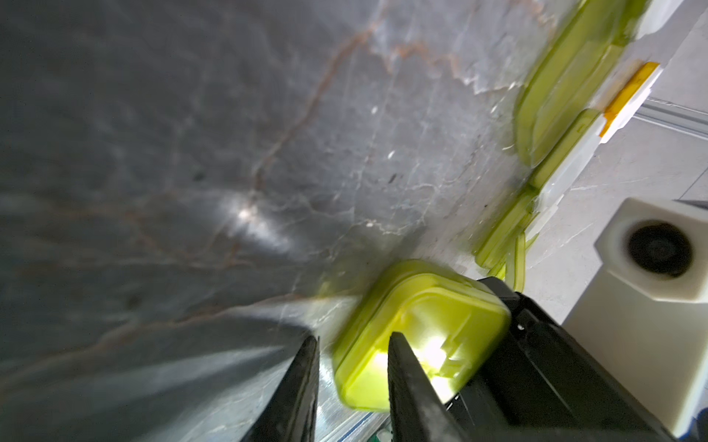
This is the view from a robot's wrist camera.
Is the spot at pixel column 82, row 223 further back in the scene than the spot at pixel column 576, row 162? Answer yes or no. No.
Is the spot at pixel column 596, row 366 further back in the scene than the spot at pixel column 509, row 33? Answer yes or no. Yes.
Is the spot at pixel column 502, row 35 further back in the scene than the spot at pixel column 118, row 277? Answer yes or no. Yes.
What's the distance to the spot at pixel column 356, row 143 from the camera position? About 54 mm.
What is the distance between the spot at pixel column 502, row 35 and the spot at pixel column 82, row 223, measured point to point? About 95 mm.
